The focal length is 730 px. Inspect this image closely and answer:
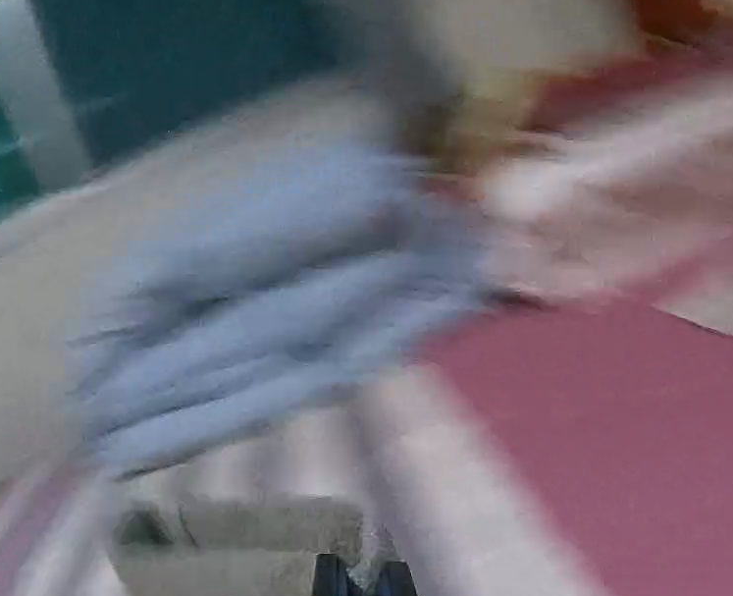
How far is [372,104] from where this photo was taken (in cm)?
169.9

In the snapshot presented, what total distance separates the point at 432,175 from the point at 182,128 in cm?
105.3

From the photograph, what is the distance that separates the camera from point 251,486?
0.603 metres

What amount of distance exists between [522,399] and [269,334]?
1.179 feet

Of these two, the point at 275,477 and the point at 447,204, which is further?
the point at 447,204

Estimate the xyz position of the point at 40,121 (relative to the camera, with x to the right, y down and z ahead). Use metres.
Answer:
(-0.811, -0.466, 1.684)

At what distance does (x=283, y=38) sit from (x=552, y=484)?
1.579 meters

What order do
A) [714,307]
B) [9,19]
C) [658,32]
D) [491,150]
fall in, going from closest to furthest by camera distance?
[714,307]
[491,150]
[658,32]
[9,19]

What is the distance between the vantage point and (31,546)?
66.0 centimetres

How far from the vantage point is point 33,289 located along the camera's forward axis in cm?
166.8

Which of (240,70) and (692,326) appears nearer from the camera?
(692,326)

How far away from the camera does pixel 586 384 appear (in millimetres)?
556

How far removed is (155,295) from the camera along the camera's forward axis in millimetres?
837

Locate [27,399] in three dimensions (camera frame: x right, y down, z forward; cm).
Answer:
(-84.1, 23.1, 167.0)

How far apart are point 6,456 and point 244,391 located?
46.04 inches

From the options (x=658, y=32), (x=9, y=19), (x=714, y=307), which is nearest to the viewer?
(x=714, y=307)

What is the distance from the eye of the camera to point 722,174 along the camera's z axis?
0.802 m

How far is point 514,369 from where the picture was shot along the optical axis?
648 millimetres

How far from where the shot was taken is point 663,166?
2.581 ft

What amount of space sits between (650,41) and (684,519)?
1.101 metres

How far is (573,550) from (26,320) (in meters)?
1.614

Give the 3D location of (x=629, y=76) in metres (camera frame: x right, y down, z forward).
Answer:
(0.313, -0.275, 0.819)

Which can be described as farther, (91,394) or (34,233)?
(34,233)
